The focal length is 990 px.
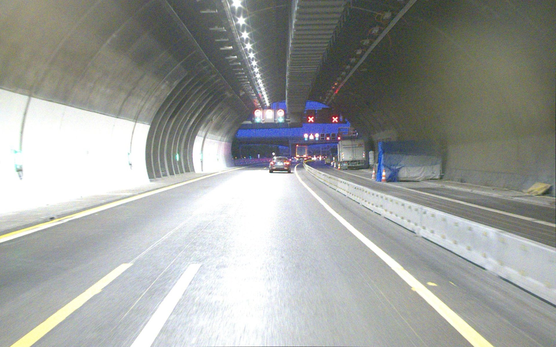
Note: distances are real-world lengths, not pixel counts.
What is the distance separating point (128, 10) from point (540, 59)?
14.5 meters

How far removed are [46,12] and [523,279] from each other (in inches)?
580

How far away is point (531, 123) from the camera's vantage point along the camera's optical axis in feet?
131

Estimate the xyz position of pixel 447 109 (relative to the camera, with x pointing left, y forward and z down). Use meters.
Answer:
(-9.95, 57.56, -3.47)

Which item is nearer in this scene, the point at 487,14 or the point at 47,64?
the point at 47,64

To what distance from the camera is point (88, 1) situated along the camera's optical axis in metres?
24.9

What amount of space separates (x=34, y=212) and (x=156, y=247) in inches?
345

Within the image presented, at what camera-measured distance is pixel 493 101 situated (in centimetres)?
4528

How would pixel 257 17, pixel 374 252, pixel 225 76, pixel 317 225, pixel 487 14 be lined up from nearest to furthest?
pixel 374 252
pixel 317 225
pixel 487 14
pixel 257 17
pixel 225 76

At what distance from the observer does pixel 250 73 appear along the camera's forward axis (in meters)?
68.3

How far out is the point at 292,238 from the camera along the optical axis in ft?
58.4

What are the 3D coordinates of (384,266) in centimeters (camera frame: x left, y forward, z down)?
(-148, 1351, 131)

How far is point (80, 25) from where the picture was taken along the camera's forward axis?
1019 inches

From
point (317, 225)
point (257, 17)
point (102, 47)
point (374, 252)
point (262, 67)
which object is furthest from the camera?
point (262, 67)

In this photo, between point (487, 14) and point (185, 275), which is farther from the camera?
point (487, 14)

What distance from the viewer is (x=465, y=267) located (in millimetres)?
13422

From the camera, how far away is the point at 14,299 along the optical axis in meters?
10.4

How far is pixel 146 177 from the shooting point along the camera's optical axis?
47.8m

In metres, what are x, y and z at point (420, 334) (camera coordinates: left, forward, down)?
(-1.24, 8.53, 1.41)

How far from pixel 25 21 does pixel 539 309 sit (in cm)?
1536

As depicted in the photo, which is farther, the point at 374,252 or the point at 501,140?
the point at 501,140

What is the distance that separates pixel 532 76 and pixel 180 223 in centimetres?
1972

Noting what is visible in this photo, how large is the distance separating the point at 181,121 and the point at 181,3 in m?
27.7
